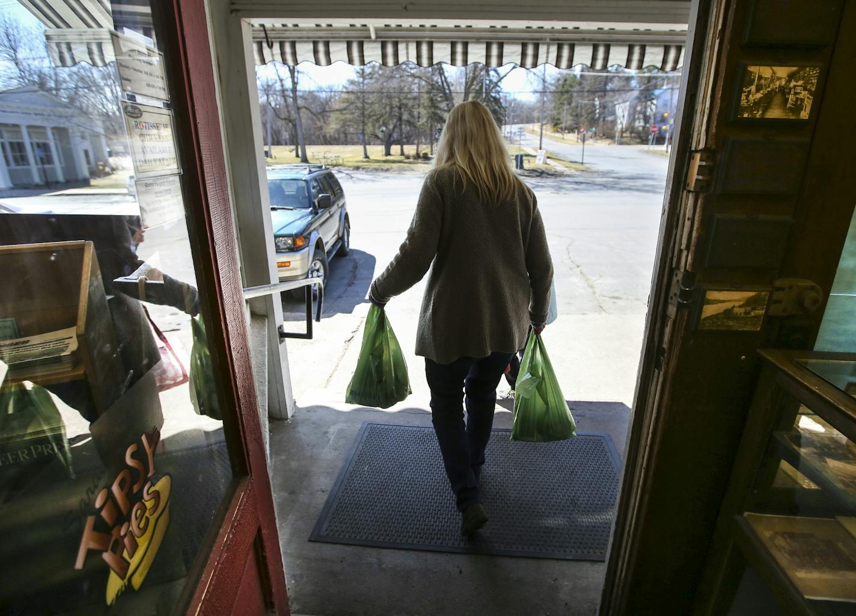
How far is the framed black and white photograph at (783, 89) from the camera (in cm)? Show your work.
Opposite edges: (740, 91), (815, 93)
Actual size ≈ 16.7 cm
Apparent size = √((815 − 740)² + (93 − 91)²) = 75 px
Focal length ≈ 490 px
Distance from the camera = focal length × actual size ÷ apparent size = 490 × 16.7 ÷ 75 = 109.1 cm
